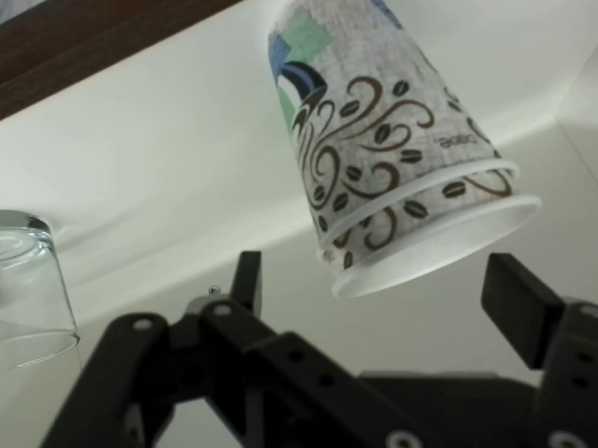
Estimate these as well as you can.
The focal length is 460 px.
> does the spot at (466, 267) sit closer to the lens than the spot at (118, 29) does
no
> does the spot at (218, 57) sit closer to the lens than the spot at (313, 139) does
no
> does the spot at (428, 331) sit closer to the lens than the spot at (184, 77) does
no
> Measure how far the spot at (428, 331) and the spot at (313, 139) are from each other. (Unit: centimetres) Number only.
31.1
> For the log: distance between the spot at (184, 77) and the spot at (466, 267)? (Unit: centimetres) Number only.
33.0
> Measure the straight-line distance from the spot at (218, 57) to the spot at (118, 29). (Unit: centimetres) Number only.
4.7
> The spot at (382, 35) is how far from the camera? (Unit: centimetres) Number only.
18.9
